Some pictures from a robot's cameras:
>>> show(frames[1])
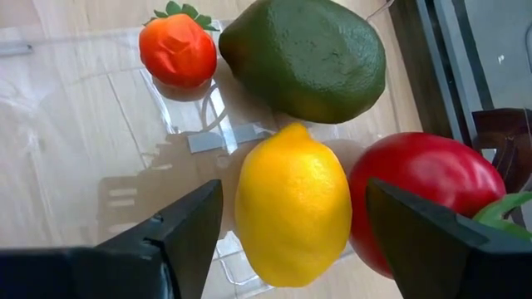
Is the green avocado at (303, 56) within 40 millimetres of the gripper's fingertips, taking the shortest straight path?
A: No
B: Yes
A

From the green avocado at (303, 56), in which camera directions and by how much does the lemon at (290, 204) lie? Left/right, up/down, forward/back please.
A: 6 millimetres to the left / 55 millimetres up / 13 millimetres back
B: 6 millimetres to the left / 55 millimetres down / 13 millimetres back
B

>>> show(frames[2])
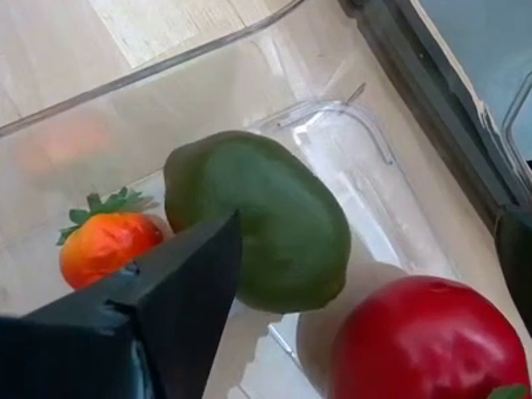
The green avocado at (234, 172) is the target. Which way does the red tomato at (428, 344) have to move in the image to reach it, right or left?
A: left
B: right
A

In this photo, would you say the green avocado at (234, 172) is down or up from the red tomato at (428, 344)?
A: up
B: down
A

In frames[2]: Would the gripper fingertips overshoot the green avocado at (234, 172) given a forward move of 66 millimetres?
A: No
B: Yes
B

